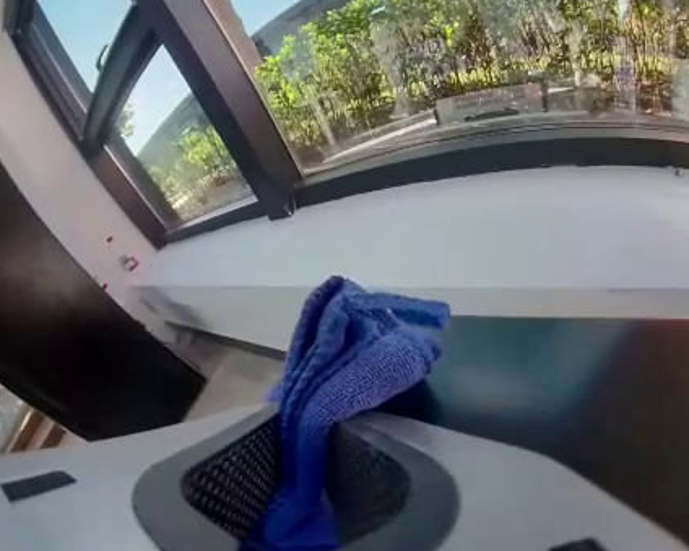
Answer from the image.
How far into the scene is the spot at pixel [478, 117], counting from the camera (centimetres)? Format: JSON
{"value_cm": 44}

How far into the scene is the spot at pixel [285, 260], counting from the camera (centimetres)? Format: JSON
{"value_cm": 47}

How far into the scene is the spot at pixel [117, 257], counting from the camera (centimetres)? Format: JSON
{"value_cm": 90}

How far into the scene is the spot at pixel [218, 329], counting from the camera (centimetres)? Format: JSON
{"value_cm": 80}

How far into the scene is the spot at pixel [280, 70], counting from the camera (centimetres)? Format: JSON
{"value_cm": 48}

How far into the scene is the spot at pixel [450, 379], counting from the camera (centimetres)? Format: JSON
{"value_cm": 12}

